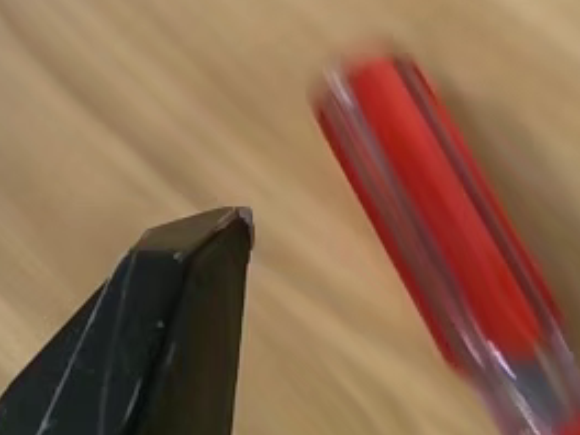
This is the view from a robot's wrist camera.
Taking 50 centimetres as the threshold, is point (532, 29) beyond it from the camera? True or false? False.
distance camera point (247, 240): 11.1 centimetres.
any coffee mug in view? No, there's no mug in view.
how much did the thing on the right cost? can't tell from the photo
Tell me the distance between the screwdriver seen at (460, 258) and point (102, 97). 8.7 centimetres.
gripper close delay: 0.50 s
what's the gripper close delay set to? 0.50 s
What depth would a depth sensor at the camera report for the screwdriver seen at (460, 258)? 15.1 centimetres.
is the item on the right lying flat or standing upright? lying flat
